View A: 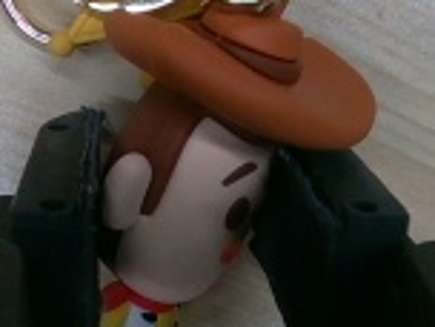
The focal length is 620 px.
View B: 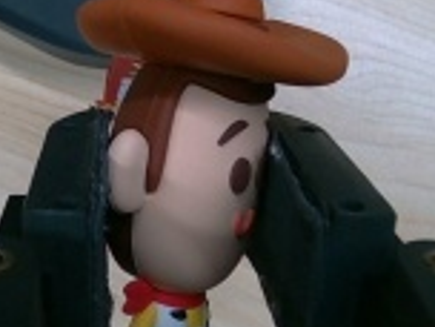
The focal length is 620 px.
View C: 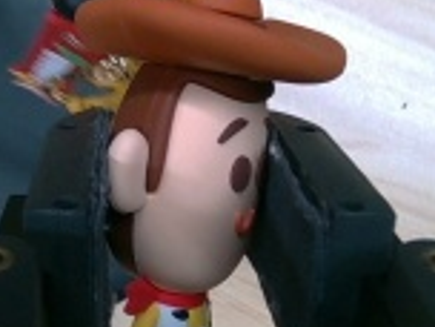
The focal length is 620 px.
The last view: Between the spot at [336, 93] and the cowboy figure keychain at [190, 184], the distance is 0.22 meters.
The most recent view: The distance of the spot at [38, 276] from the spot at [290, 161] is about 0.04 meters.
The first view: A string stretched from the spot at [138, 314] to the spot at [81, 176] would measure 0.02 meters.
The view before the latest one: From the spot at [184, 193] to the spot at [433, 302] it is 0.04 meters.
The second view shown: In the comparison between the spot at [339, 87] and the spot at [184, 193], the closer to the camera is the spot at [184, 193].
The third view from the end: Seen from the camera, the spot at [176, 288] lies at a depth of 0.08 meters.
